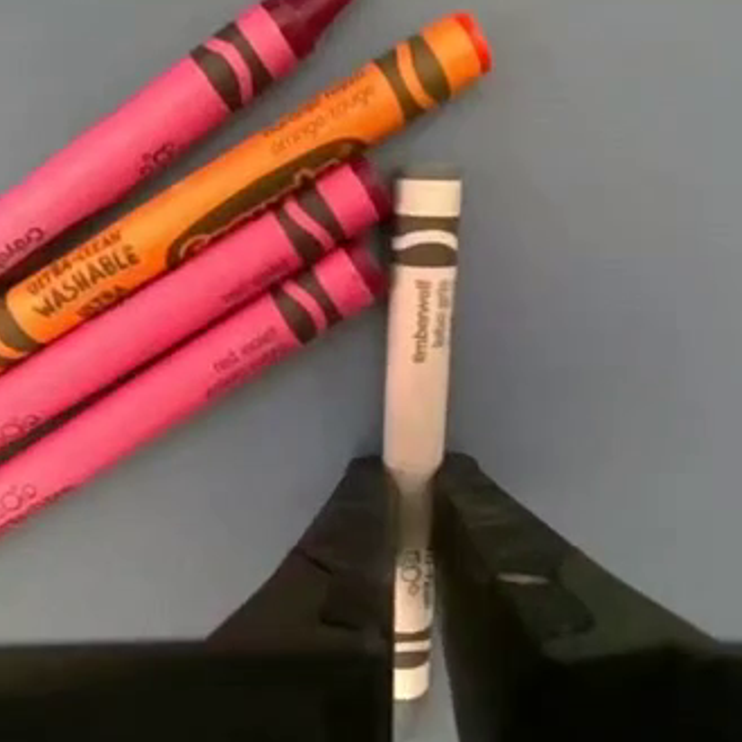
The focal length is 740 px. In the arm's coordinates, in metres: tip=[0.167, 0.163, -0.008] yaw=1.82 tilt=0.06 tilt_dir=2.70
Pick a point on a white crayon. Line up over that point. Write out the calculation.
White crayon: pixel (418, 355)
Going straight down, the gripper lands at: (418, 496)
Gap right in the picture ~ -0.001 m
Gap up in the picture ~ 0.024 m
Picture right, in the arm's axes = (cos(yaw), sin(yaw)) = (cos(1.82), sin(1.82)) = (-0.247, 0.969)
Picture up, in the arm's axes = (-sin(yaw), cos(yaw)) = (-0.969, -0.247)
Move = gap right * picture right + gap up * picture up = -0.001 * (-0.247, 0.969) + 0.024 * (-0.969, -0.247) = (-0.023, -0.007) m
New position = tip + move = (0.167, 0.163) + (-0.023, -0.007) = (0.144, 0.156) m
Length of the move = sqrt((-0.023)**2 + (-0.007)**2) = 0.024 m
Lined up already (within 0.02 m)? 0.024 >= 0.02, so no
